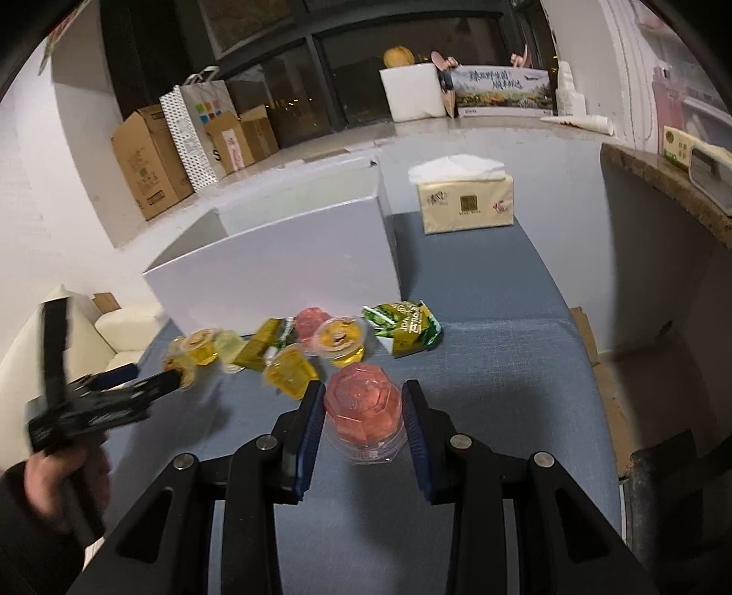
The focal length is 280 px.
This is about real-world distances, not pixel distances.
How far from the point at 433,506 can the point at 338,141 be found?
2.334 feet

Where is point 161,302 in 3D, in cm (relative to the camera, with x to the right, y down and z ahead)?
(-24.4, -1.7, 28.2)

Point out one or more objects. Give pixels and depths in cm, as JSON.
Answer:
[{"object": "green wrapper", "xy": [405, 327], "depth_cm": 21.5}, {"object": "blue-clothed bench", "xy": [503, 389], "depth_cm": 18.7}]

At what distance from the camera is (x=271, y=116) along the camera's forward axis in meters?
0.851

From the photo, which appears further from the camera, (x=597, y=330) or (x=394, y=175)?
(x=597, y=330)

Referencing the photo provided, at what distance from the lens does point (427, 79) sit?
0.570 metres

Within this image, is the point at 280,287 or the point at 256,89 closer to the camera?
the point at 280,287

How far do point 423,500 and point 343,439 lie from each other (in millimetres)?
81

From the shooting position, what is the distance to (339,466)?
0.176 metres

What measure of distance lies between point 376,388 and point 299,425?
0.036 meters

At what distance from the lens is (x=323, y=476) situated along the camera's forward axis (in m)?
0.173

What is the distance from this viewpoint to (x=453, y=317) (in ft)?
0.834

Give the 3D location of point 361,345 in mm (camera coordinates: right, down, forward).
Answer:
(0, 23, 221)

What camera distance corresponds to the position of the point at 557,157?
0.371 metres

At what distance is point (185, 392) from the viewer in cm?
26.6

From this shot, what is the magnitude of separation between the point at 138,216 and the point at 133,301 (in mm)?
332

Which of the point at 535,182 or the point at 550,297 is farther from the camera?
the point at 535,182

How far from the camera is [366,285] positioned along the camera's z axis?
25.6 cm
